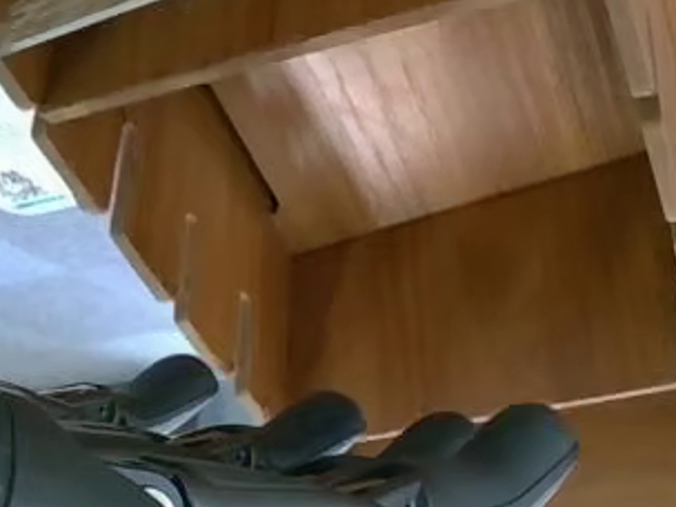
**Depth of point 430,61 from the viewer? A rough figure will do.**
About 21 cm

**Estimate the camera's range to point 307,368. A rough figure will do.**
About 24 cm

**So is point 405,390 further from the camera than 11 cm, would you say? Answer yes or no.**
Yes

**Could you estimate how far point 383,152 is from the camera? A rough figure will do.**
About 23 cm

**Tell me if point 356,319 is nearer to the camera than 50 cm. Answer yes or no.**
Yes

